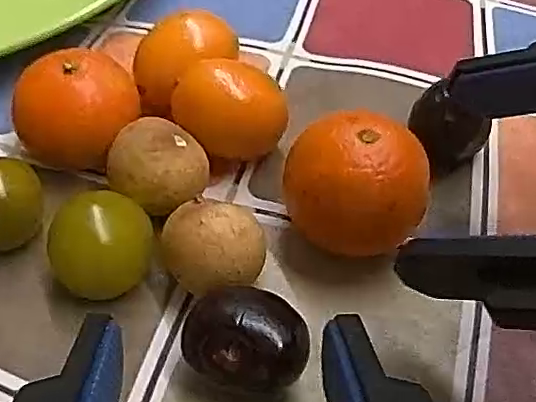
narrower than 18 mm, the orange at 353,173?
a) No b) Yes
a
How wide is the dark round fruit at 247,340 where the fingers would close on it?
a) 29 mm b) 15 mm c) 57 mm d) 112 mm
a
